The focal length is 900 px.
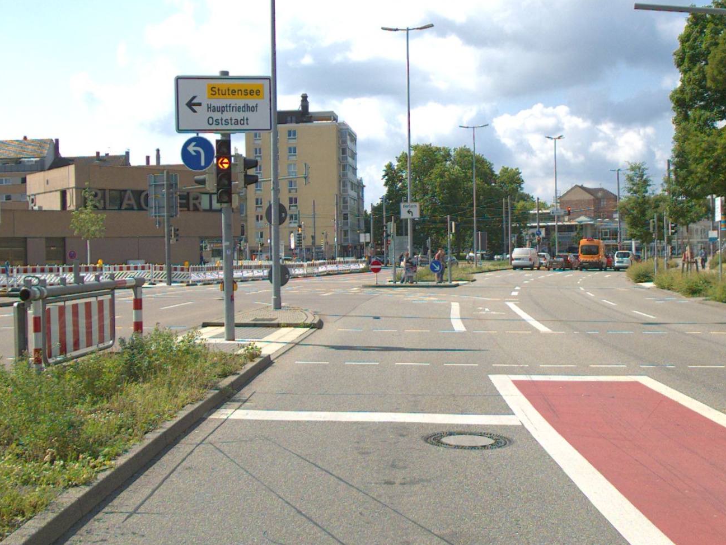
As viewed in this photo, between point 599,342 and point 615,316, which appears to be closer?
point 599,342

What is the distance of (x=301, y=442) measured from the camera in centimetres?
741

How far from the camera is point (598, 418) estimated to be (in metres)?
8.51

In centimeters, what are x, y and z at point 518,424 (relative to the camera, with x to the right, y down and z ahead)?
(143, 133, 826)

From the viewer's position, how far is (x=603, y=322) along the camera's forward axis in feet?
69.5

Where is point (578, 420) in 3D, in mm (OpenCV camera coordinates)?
(2002, 1314, 8349)

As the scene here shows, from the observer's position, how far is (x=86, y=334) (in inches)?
422

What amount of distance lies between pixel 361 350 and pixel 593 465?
8.57m

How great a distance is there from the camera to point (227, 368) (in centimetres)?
1087

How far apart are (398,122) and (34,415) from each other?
38610 mm

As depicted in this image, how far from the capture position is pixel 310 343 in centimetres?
1601

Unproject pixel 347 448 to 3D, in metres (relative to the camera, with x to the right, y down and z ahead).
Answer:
(-0.12, 1.32, 7.16)

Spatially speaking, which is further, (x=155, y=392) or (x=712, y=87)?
(x=712, y=87)

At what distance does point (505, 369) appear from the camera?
40.3 ft

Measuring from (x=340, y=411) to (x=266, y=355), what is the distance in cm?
421

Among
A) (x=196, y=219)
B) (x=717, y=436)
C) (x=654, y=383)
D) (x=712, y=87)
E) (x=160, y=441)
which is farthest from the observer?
(x=196, y=219)

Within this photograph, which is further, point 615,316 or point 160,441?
point 615,316

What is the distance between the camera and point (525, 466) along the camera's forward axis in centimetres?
662

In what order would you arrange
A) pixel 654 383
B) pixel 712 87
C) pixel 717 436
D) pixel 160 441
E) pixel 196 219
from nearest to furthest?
1. pixel 160 441
2. pixel 717 436
3. pixel 654 383
4. pixel 712 87
5. pixel 196 219

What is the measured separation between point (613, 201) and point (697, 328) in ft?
121

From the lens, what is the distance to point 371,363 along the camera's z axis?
42.7ft

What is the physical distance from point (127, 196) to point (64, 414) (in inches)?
2334

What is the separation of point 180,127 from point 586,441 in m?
10.6
